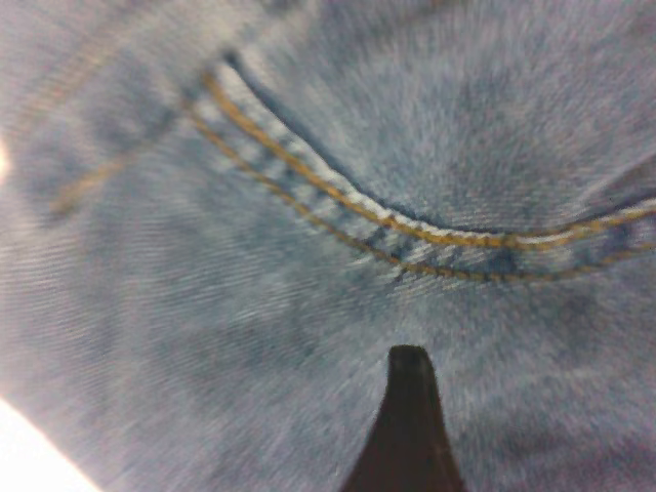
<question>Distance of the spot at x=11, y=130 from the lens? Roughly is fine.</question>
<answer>157 mm.</answer>
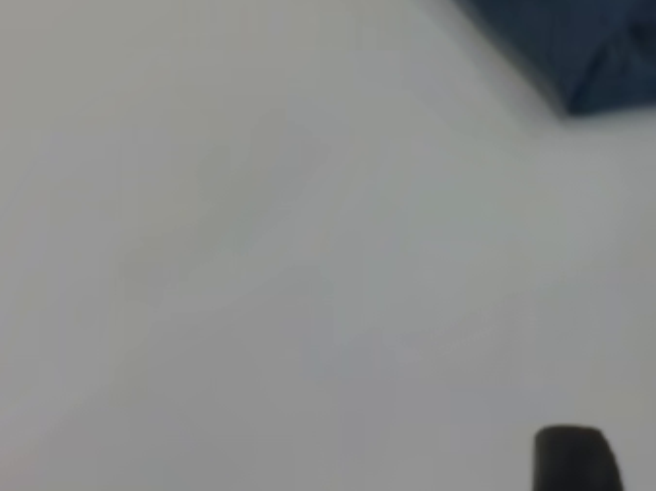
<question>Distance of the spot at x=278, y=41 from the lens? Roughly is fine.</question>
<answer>589 mm.</answer>
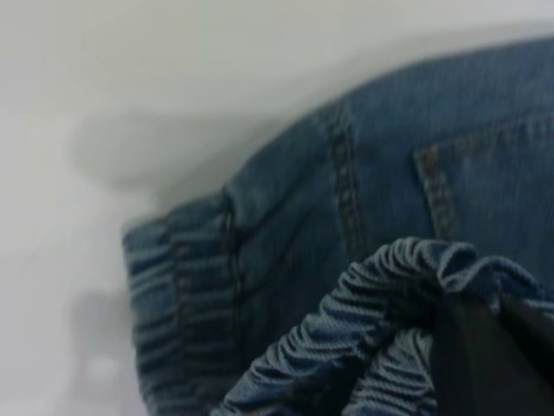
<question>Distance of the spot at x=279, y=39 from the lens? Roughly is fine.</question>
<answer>223 mm.</answer>
